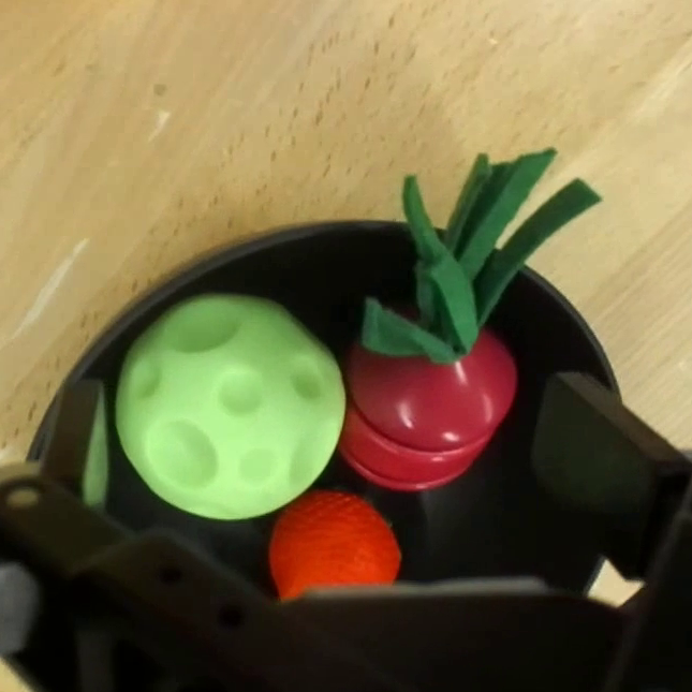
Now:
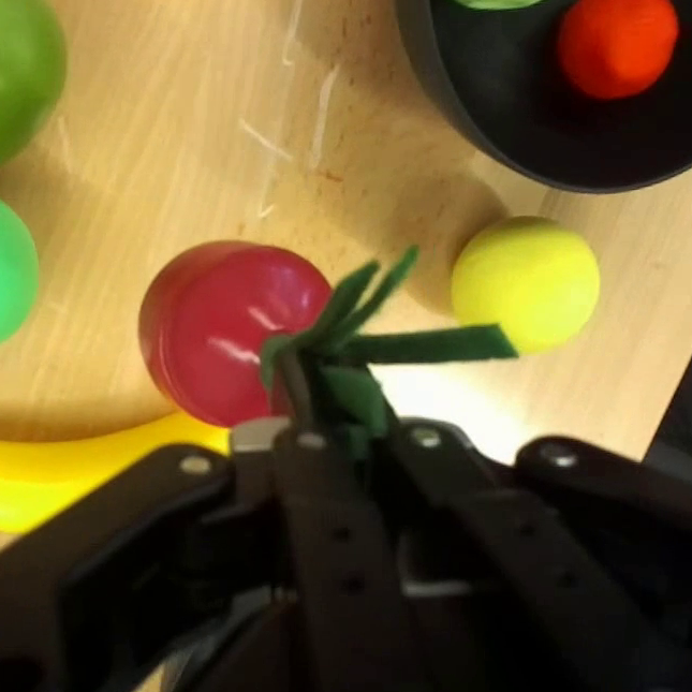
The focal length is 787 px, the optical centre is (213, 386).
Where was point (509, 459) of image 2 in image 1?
out of view
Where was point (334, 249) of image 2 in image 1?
out of view
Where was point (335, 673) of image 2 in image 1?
on the gripper
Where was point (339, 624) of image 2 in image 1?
on the gripper
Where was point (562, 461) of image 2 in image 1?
on the gripper
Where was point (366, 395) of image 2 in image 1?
moved
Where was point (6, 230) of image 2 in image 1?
out of view
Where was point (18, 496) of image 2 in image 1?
out of view
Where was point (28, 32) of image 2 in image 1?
out of view
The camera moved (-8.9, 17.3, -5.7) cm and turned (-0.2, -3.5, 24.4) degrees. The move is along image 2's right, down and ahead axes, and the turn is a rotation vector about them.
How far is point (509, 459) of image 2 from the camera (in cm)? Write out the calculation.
Match in image 1: out of view, so can't triangulate
Depth by eye ≈ 40.7 cm
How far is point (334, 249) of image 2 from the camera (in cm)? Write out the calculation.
Match in image 1: out of view, so can't triangulate
Depth by eye ≈ 34.9 cm
